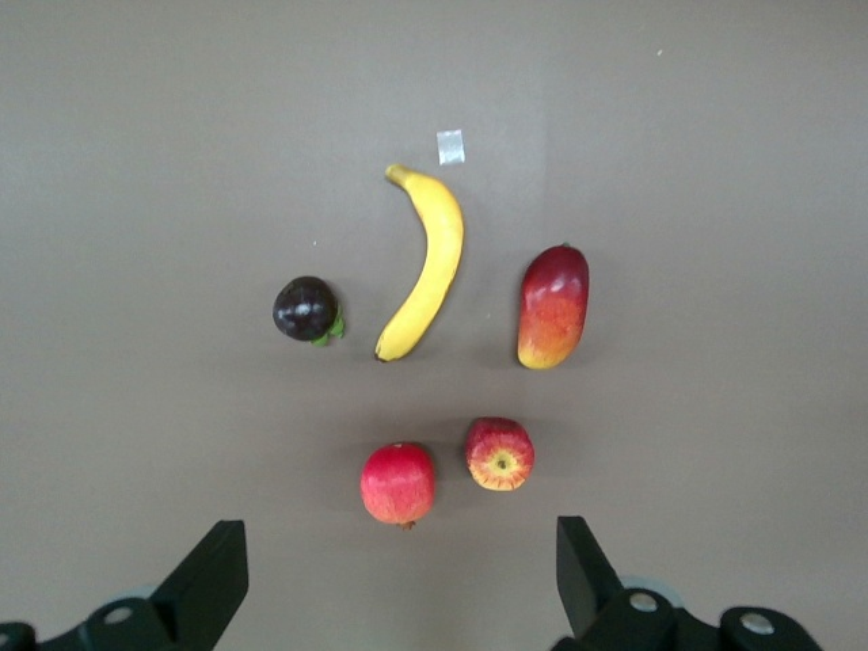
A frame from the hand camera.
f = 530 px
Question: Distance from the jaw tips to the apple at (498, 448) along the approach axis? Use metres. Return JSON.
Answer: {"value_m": 0.328}

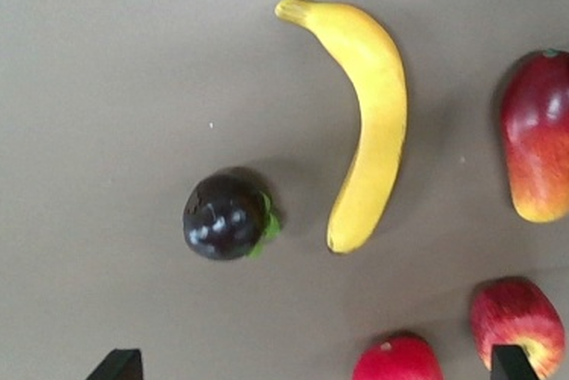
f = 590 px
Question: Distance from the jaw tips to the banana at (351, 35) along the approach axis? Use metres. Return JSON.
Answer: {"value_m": 0.229}

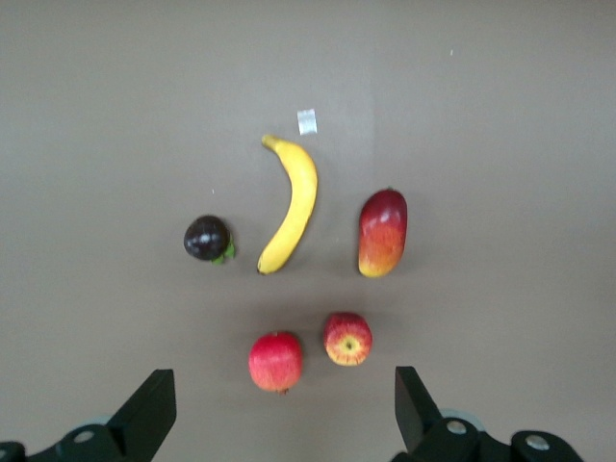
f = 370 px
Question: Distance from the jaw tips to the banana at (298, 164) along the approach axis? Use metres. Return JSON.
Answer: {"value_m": 0.337}

